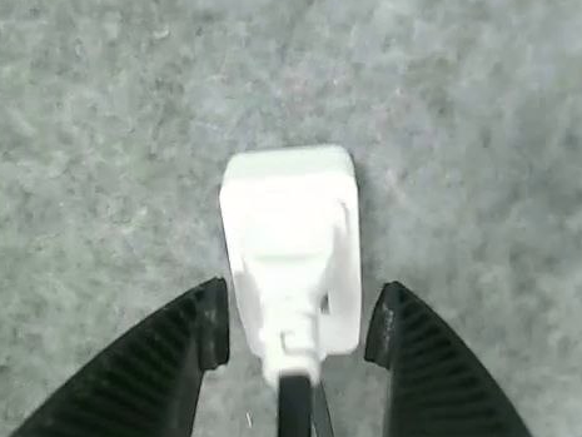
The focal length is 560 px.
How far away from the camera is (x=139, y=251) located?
152 mm

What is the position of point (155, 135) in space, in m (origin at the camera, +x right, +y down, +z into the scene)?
(-0.033, -0.020, 0.136)

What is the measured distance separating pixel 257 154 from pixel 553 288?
8.6 centimetres

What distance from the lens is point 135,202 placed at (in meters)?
0.145

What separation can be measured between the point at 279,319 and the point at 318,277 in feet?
0.041

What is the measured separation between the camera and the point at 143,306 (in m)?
0.160

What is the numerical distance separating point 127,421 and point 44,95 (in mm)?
82

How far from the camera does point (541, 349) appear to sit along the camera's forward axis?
16.1 cm

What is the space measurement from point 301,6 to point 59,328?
114 mm

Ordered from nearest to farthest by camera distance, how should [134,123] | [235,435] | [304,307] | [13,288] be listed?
[304,307] → [134,123] → [13,288] → [235,435]

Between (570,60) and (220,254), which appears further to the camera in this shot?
(220,254)

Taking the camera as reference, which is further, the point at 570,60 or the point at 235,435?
the point at 235,435

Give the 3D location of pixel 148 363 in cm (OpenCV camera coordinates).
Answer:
(-2.6, 2.6, 10.2)

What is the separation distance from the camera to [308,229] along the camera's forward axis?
12.5 cm

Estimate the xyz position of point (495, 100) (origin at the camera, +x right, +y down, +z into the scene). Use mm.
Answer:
(46, -27, 129)

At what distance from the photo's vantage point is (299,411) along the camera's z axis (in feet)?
0.324

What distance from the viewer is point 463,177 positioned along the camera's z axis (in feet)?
0.452

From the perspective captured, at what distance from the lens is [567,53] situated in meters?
0.124

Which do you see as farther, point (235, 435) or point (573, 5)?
point (235, 435)

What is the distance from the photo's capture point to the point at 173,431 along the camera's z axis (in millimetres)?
94

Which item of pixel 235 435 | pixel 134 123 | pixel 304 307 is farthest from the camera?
pixel 235 435

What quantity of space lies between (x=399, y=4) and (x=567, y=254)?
7.7cm

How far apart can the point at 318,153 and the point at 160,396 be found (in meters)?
0.064
